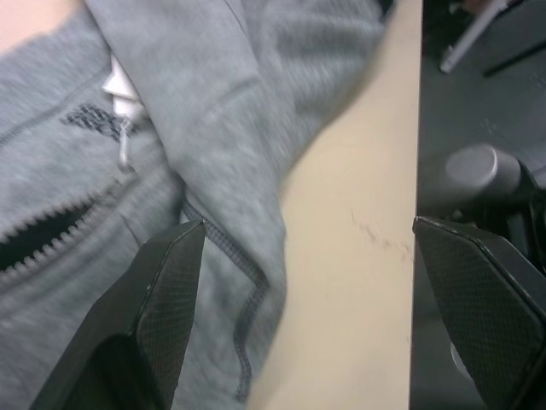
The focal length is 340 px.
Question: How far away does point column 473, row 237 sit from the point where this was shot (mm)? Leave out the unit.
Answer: 76

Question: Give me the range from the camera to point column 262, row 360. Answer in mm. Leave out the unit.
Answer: 148

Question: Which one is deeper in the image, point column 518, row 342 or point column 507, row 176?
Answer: point column 507, row 176

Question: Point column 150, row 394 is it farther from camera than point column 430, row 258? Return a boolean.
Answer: false

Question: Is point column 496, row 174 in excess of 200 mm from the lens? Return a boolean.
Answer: true

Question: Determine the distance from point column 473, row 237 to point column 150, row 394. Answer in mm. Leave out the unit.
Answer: 75

